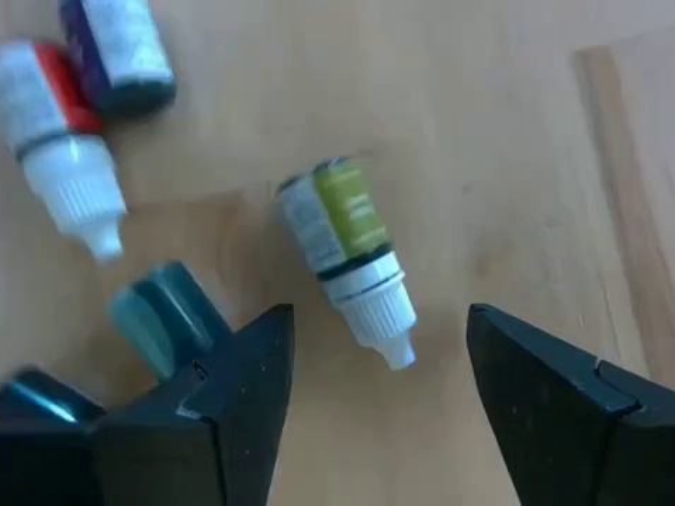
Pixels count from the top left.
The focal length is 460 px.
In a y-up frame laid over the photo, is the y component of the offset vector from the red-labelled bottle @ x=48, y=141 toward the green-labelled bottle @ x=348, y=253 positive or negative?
Negative

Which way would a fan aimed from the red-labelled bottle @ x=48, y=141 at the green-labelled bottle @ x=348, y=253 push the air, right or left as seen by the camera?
Right

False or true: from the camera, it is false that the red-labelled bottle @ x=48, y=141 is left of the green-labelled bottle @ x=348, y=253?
False

